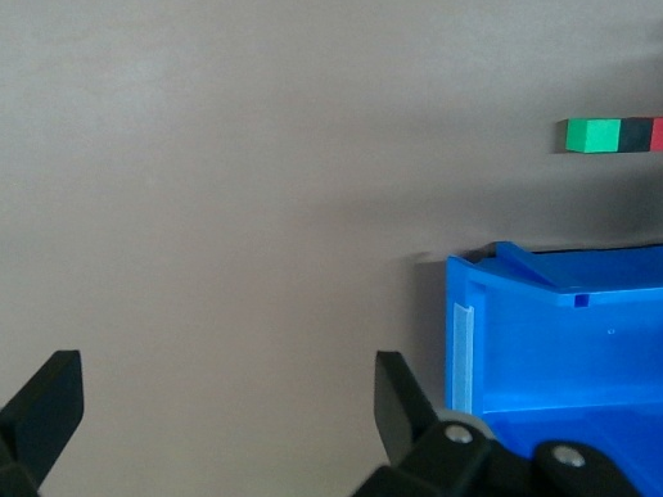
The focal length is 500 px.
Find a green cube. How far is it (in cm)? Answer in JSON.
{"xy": [589, 135], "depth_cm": 52.4}
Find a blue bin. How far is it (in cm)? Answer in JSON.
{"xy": [558, 338], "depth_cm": 59.5}
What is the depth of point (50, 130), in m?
0.564
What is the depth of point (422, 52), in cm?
54.1
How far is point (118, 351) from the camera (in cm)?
61.0
